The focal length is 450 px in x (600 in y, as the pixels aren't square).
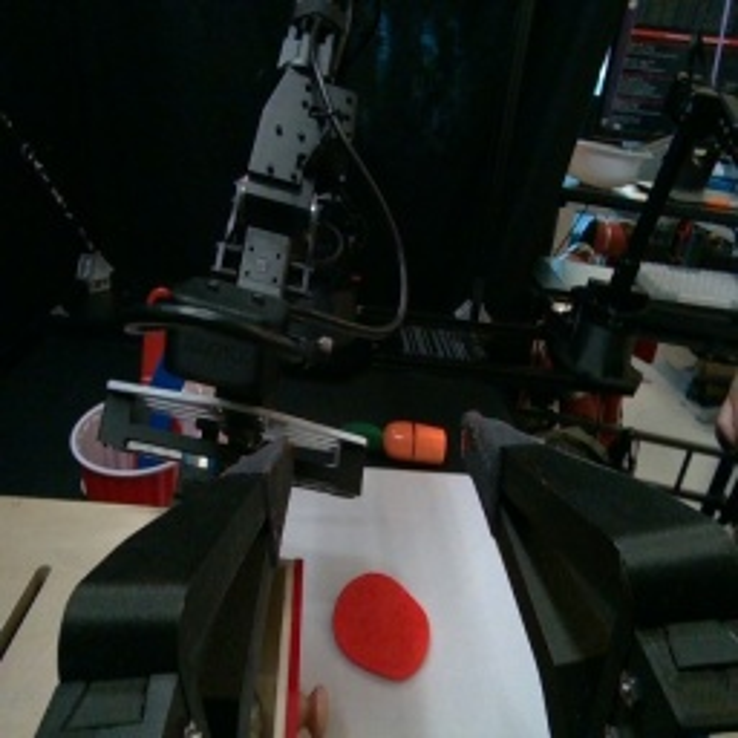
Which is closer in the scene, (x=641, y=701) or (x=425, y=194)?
(x=641, y=701)

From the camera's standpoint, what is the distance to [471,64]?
748mm

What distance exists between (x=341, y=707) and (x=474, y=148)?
70.4 cm

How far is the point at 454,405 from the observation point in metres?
0.63

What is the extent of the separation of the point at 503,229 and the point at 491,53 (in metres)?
0.22

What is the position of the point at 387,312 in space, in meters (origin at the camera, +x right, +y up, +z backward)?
(0.028, 0.084, -0.806)

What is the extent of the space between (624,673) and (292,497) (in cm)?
40.0

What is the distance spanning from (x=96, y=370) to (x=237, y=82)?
41.8 centimetres

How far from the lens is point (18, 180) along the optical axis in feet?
2.18

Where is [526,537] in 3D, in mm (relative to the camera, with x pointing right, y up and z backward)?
(41, -32, -118)

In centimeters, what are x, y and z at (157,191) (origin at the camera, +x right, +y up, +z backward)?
(-38.7, 24.8, -80.6)

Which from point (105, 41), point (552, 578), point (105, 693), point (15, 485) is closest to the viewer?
point (105, 693)

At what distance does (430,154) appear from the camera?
791mm

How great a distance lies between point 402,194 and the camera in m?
0.81

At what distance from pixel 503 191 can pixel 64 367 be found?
724 mm

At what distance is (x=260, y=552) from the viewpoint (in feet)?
0.39

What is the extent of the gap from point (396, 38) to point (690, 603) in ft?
2.61

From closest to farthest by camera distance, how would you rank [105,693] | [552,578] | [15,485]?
1. [105,693]
2. [552,578]
3. [15,485]

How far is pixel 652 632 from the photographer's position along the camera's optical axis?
71 millimetres

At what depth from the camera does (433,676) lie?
33.6cm

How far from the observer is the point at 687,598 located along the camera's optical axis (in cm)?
7.2

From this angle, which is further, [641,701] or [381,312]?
[381,312]
